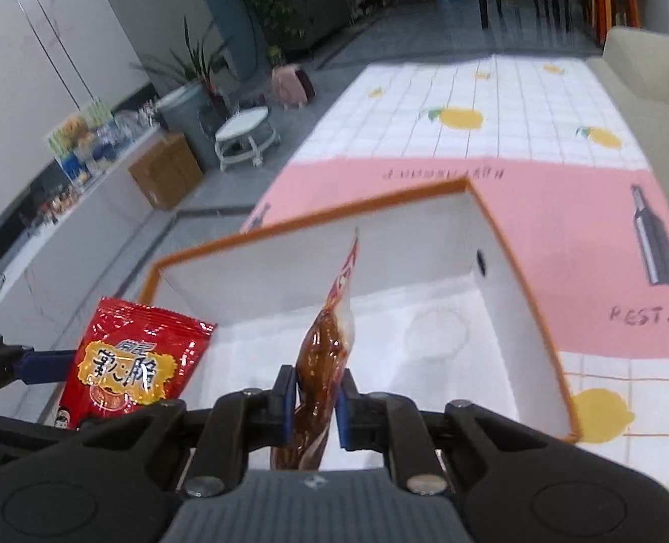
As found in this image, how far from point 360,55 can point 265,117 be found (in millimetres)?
1423

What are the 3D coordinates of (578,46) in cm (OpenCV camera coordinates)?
(164.2, -151.3, 180.7)

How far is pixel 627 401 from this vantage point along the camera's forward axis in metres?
0.217

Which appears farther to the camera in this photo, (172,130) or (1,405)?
(172,130)

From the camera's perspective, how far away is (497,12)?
2.670 m

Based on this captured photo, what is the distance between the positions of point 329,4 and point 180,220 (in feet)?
9.084

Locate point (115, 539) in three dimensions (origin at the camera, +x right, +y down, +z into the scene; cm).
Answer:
(-3.0, 3.7, 3.6)

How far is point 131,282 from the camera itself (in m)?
1.275

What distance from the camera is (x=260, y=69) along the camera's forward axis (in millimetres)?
2629

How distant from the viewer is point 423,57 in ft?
6.918

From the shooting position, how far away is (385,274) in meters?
0.346

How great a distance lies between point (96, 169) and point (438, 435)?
177.8 centimetres

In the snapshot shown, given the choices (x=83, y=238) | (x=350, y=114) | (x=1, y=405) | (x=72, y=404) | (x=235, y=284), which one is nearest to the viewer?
(x=72, y=404)

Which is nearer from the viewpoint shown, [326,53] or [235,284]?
[235,284]

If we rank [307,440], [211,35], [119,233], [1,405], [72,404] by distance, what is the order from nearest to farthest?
[307,440]
[72,404]
[1,405]
[119,233]
[211,35]

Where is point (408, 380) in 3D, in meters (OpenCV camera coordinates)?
(0.060, 0.087, 0.295)

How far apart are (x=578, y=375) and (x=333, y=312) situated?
0.234 meters

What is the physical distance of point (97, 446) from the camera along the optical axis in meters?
0.061

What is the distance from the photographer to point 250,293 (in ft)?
1.163

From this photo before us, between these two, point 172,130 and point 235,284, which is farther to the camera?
point 172,130

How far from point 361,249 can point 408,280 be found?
6.3 cm

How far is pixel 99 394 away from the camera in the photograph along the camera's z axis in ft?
0.505

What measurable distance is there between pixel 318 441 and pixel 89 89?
2014mm
